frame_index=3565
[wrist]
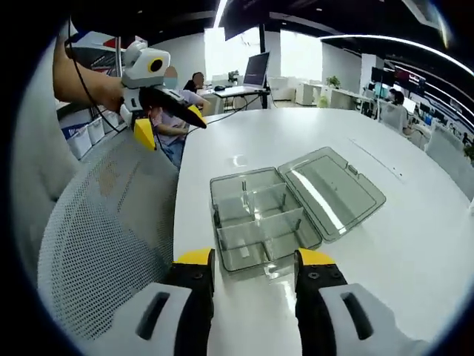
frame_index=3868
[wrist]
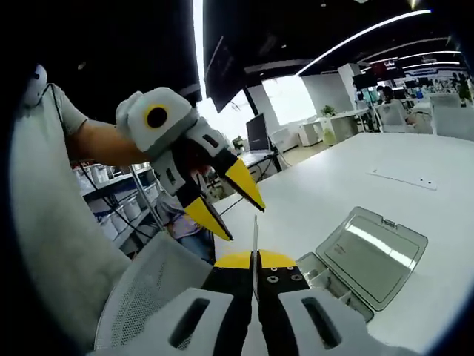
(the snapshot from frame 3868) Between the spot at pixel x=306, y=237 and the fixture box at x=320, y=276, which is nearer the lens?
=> The fixture box at x=320, y=276
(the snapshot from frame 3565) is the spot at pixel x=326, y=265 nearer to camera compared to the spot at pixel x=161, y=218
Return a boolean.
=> True
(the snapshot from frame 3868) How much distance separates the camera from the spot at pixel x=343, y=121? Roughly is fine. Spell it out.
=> Three hundred seventeen centimetres
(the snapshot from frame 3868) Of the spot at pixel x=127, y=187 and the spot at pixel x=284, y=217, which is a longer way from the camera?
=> The spot at pixel x=127, y=187
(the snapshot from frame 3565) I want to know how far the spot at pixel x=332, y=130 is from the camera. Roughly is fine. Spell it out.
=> Fifty-six centimetres
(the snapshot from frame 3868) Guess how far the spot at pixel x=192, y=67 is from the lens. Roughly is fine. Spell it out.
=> Two hundred thirty-six centimetres
